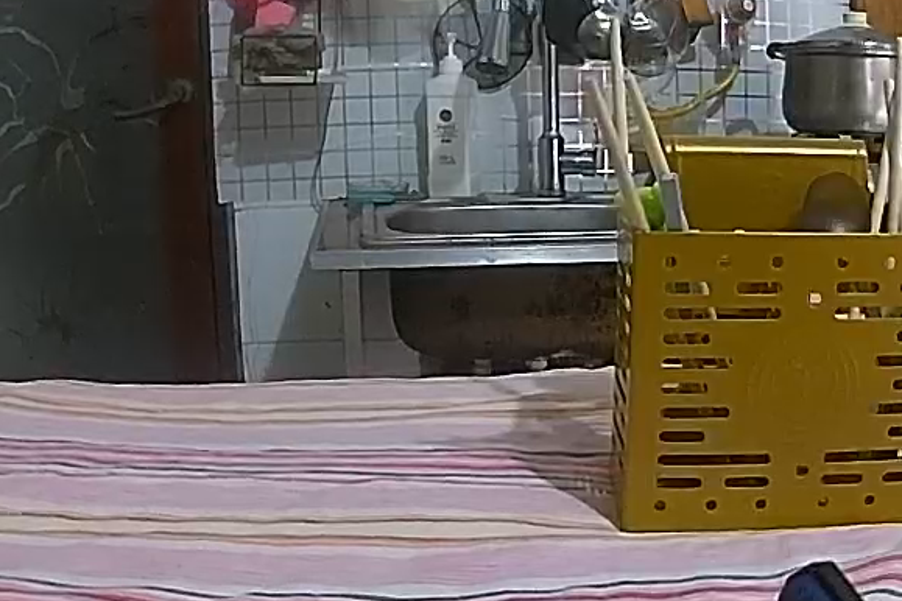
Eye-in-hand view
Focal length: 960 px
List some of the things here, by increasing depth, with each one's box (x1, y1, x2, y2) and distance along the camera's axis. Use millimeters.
metal sink: [385, 198, 618, 240]; 1430 mm
white bottle: [424, 48, 474, 199]; 1638 mm

